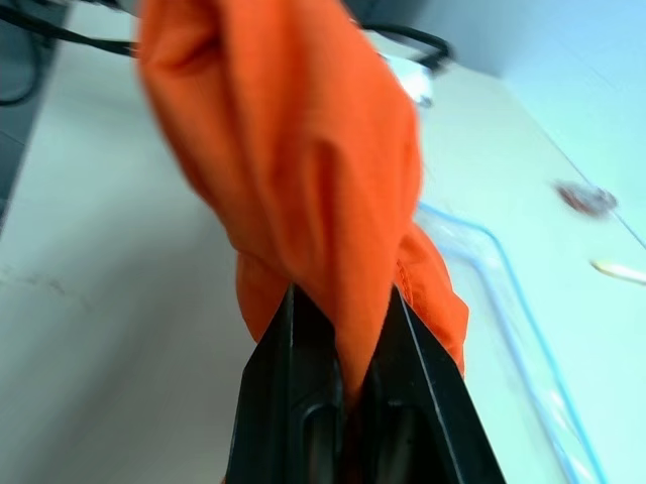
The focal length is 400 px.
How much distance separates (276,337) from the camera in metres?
0.06

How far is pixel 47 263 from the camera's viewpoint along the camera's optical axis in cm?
21.4

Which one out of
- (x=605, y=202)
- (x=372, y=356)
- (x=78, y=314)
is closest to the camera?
(x=372, y=356)

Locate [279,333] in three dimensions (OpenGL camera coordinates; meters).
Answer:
(-0.006, -0.014, -0.061)

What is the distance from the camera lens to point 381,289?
0.06 meters

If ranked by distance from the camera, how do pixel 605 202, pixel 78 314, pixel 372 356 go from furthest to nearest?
pixel 605 202 > pixel 78 314 > pixel 372 356

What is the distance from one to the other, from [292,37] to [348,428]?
6.8 centimetres

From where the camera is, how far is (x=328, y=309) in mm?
62

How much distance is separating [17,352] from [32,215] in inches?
3.43

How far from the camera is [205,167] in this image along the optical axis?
0.233 feet

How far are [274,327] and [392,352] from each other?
0.061 feet

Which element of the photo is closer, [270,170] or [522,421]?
[270,170]

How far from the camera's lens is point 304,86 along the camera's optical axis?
0.07 meters

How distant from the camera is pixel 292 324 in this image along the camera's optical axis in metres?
0.06

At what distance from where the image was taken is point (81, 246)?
227 millimetres

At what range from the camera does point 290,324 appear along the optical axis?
0.06m

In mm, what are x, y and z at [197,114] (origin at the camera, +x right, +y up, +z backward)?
(-22, 23, -72)

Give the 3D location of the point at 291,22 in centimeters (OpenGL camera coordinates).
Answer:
(-0.5, 4.0, -7.3)

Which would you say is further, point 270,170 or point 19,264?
point 19,264

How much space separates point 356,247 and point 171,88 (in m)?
0.05

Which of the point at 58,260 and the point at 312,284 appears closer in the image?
the point at 312,284

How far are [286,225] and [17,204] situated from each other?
0.779ft
